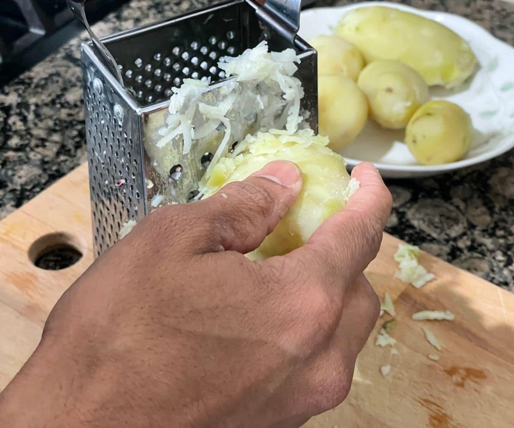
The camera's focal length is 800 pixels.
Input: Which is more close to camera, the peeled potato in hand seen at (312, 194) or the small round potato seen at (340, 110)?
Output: the peeled potato in hand
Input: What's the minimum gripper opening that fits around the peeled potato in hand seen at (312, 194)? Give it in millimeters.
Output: ~65 millimeters
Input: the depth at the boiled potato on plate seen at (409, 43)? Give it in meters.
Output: ~0.631 meters
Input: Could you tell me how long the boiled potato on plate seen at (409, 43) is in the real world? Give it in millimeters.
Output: ~112 millimeters
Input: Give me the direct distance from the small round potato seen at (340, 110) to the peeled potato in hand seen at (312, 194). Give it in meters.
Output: ~0.175 meters
